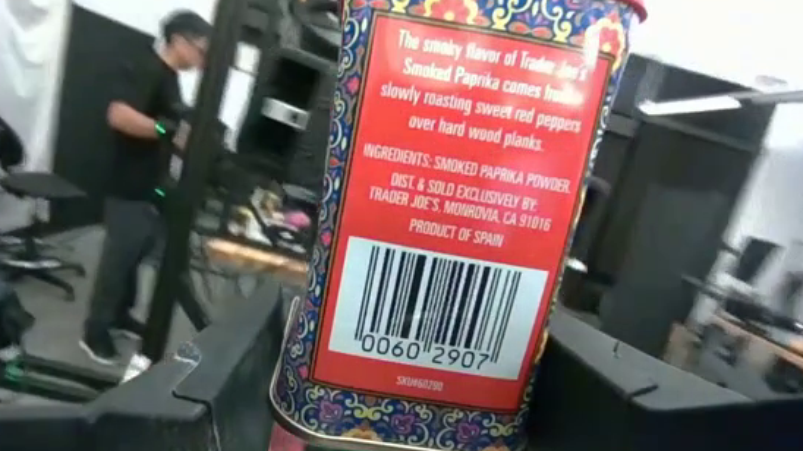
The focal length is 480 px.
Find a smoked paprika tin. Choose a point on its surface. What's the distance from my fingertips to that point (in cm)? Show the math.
Where the fingertips would meet: at (396, 308), depth ≈ 10.9 cm
Smoked paprika tin: at (485, 47), depth ≈ 6.3 cm
Ahead = object depth - fingertip depth = 6.3 - 10.9 = -4.6 cm
Right of the fingertips ≈ 0.8 cm
Down from the fingertips ≈ -4.2 cm
Total distance = √(ahead² + right² + down²) = √((-4.6)² + 0.8² + (-4.2)²) = 6.3 cm
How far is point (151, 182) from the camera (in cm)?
223.0
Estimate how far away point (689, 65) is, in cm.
376.5
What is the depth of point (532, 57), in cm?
6.4
